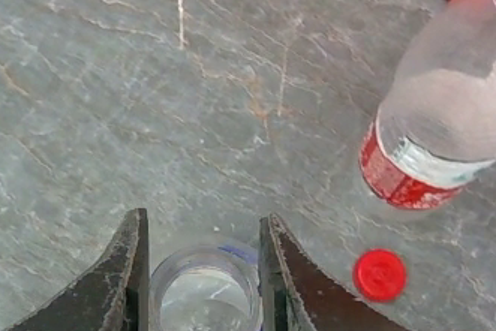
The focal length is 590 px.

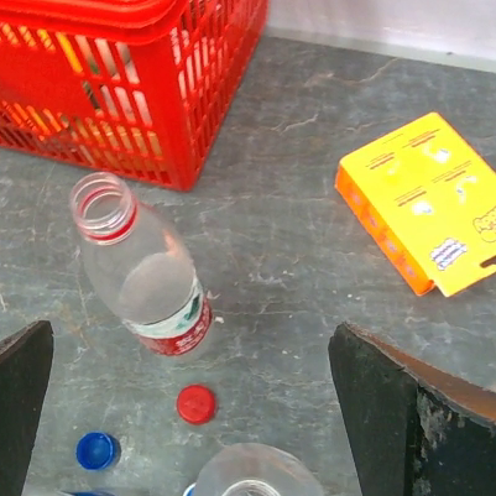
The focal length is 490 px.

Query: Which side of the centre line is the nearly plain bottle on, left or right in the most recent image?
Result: left
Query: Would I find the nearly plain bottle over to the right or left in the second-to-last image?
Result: right
